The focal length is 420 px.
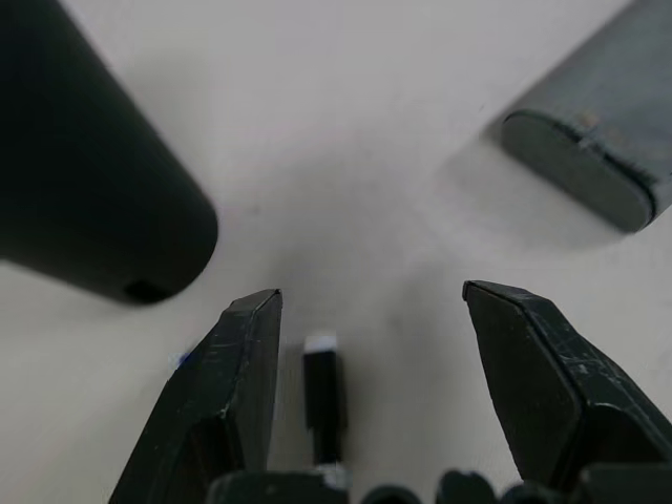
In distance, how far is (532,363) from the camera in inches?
2.77

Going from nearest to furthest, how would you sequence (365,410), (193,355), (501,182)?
(193,355) < (365,410) < (501,182)

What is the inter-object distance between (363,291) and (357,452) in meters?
0.05

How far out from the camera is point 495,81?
17.1cm

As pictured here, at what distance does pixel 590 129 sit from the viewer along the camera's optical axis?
13.3 centimetres

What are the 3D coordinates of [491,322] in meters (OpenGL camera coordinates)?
(0.034, -0.015, -0.089)

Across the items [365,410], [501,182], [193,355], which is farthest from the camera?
[501,182]

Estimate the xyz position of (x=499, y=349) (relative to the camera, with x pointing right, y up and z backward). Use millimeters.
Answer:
(33, -19, -84)

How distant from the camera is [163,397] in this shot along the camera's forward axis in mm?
63

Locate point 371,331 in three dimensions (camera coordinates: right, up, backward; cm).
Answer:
(1.1, -2.5, -13.6)

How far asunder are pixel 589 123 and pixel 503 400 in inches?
4.04

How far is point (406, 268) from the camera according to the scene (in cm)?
14.6

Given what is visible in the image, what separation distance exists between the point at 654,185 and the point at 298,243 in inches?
4.65

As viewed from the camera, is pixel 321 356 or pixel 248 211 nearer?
pixel 321 356

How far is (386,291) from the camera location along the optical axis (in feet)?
0.47

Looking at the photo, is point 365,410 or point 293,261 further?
point 293,261

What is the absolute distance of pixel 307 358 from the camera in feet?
0.43

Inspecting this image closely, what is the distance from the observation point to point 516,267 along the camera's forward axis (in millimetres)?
138

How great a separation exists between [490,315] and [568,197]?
0.264 ft

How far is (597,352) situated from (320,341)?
8.7cm

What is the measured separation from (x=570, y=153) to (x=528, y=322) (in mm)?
89

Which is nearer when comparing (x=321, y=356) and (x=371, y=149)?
(x=321, y=356)

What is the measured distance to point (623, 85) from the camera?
13.8 cm
